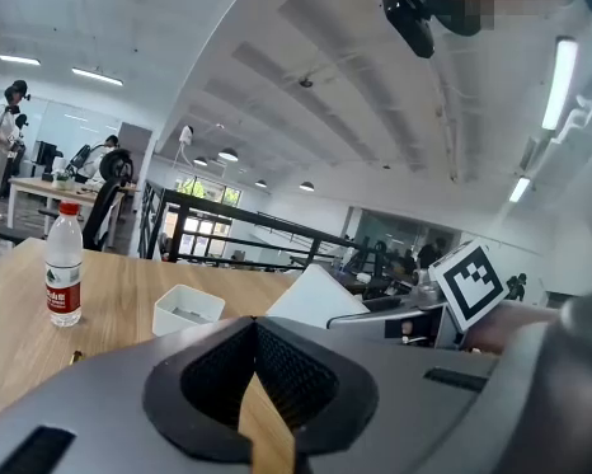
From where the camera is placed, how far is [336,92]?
116.78 inches

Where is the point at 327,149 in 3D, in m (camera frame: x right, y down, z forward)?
(0.936, -2.437, 5.142)

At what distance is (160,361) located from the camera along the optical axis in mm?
51

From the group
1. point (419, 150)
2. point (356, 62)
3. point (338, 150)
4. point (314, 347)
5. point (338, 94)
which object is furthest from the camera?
point (338, 150)

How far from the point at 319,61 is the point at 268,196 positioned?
3.893 meters

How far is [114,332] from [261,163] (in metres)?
6.049

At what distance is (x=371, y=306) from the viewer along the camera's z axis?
0.856 feet

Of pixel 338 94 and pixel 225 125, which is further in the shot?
pixel 225 125

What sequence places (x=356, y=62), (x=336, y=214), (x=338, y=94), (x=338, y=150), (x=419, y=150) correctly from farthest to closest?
(x=336, y=214)
(x=338, y=150)
(x=419, y=150)
(x=338, y=94)
(x=356, y=62)

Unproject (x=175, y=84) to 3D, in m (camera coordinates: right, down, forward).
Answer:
(-2.412, -3.285, 2.837)

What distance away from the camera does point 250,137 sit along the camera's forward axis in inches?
195.40

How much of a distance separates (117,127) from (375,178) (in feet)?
23.088

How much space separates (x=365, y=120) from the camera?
11.736 feet

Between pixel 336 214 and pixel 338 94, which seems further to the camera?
pixel 336 214

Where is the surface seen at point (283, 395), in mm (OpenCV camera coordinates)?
(-2, 73, 76)

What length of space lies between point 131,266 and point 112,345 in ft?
1.149

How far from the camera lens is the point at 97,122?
96.99 inches

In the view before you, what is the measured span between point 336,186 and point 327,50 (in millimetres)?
3998

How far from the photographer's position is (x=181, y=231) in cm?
108.1

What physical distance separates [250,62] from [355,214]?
4667 millimetres

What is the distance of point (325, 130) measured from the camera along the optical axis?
168.92 inches

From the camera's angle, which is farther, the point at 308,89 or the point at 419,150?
the point at 419,150

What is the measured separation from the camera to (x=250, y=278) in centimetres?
81.9
